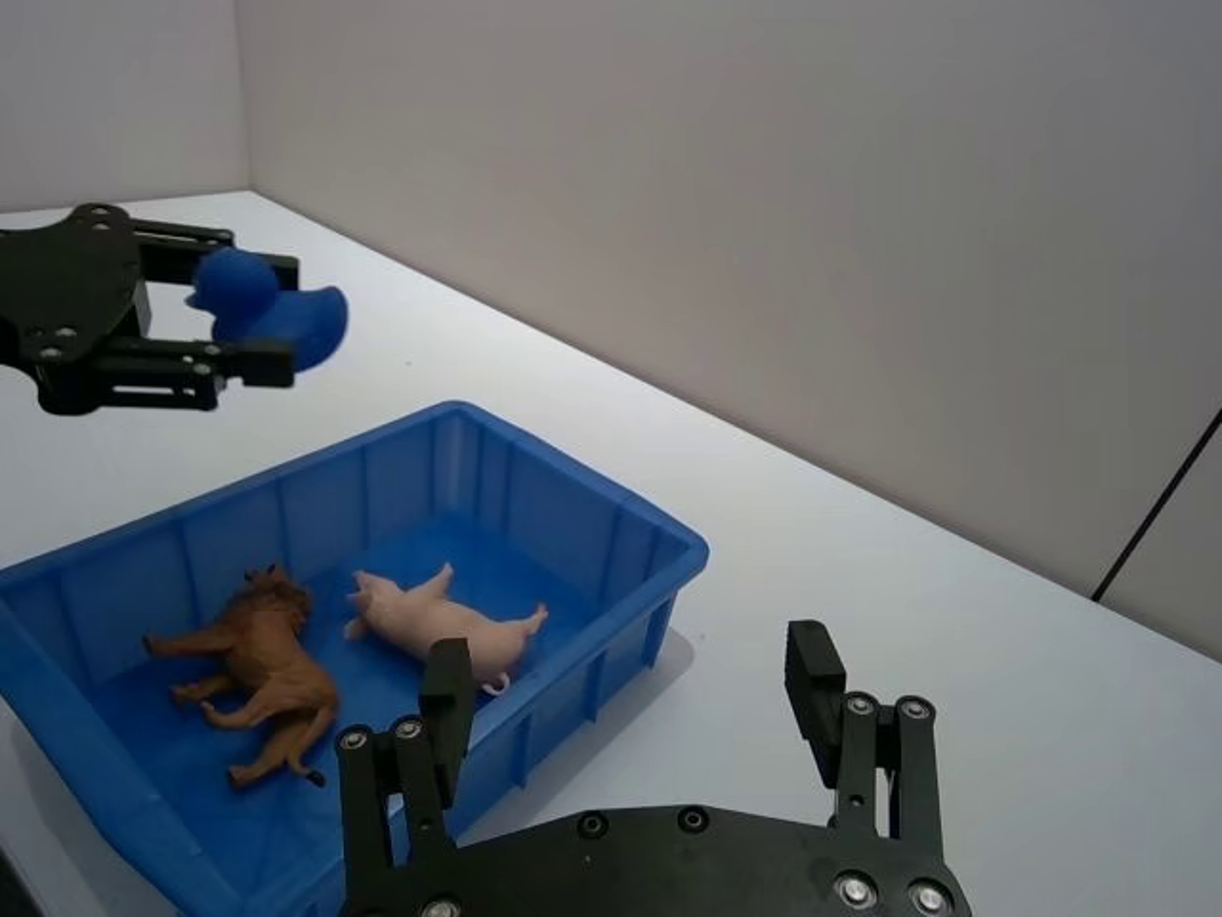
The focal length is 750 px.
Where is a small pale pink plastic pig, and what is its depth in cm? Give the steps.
Pixel: (417, 616)
Edges: (357, 586), (524, 650)
Apparent span = sqrt((524 - 357)^2 + (650 - 586)^2) = 179 px
Actual span ≈ 8.4 cm
Distance = focal length * actual span / apparent span = 750 * 8.4 / 179 = 35.2 cm
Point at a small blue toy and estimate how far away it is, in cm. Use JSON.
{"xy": [239, 291], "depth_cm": 25.6}
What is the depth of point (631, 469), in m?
0.520
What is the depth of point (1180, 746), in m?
0.393
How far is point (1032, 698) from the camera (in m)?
0.402
